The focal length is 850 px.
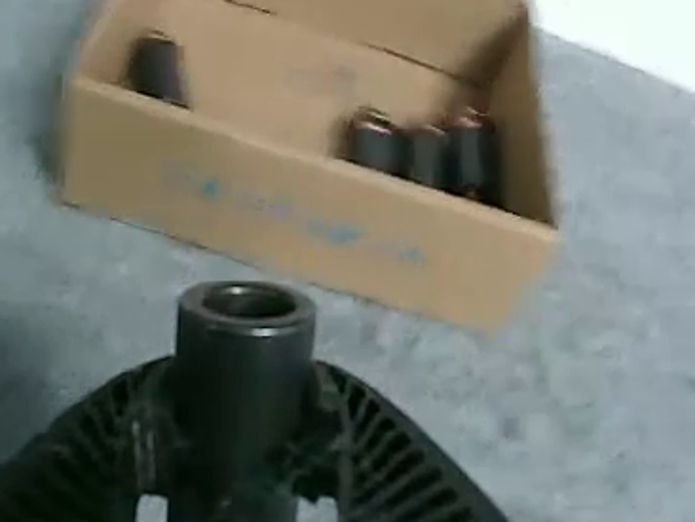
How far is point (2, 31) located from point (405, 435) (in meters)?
0.274

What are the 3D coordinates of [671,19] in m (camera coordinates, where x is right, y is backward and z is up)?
(0.163, -0.442, 0.122)

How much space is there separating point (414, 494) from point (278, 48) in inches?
11.51

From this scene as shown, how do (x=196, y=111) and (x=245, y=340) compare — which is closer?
(x=245, y=340)

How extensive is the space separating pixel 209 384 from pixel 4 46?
0.823 ft

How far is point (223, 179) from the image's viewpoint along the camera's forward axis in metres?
0.255

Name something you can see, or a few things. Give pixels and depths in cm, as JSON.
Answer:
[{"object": "black sleeve", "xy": [245, 333], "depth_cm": 10.7}]

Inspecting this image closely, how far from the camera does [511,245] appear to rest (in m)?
0.262

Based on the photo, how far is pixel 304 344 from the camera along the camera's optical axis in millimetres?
113

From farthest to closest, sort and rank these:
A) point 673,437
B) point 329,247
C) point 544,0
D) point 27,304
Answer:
point 544,0 > point 673,437 > point 329,247 > point 27,304

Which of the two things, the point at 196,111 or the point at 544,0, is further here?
the point at 544,0

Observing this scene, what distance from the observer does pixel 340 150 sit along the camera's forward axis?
332 millimetres

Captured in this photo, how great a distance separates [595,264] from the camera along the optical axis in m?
0.339

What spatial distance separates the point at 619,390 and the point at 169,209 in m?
0.162

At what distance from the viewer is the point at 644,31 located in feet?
1.471

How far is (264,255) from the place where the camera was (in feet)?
0.910

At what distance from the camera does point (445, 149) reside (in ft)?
1.074

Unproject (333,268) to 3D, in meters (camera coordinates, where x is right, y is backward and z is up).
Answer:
(-0.005, -0.278, -0.002)
